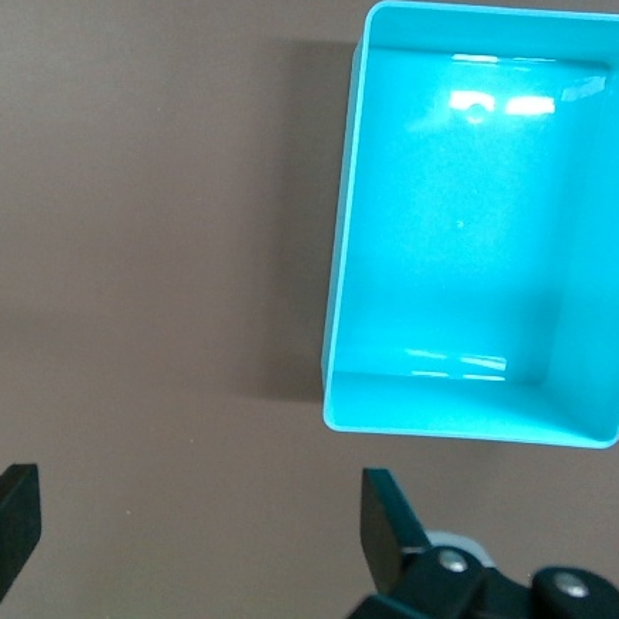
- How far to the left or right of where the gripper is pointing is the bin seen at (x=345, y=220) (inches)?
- right by 3.6 inches
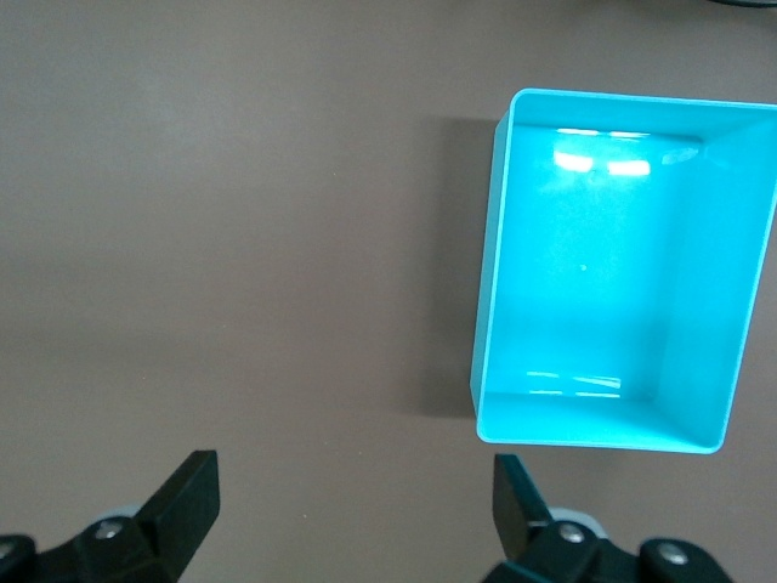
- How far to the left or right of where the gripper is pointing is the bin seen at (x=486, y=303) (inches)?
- right by 4.1 inches
